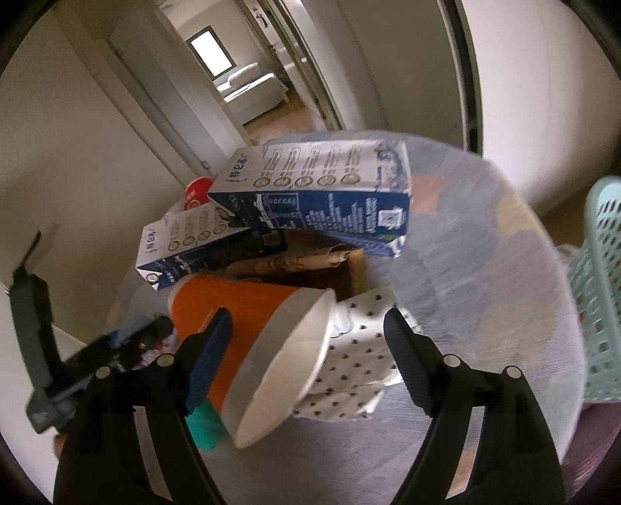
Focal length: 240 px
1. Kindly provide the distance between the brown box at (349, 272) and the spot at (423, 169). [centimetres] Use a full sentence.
The 3D distance between the brown box at (349, 272) and the spot at (423, 169) comes to 12.2 cm.
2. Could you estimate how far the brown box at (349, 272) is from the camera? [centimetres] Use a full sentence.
The scene depth at the brown box at (349, 272) is 16.2 cm.
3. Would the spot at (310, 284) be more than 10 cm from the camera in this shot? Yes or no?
Yes.
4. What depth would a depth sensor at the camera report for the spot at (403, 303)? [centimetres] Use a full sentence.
The range from the camera to the spot at (403, 303) is 14.2 cm.
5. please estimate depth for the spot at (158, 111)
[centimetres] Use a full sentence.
In camera coordinates, the spot at (158, 111) has a depth of 157.7 cm.
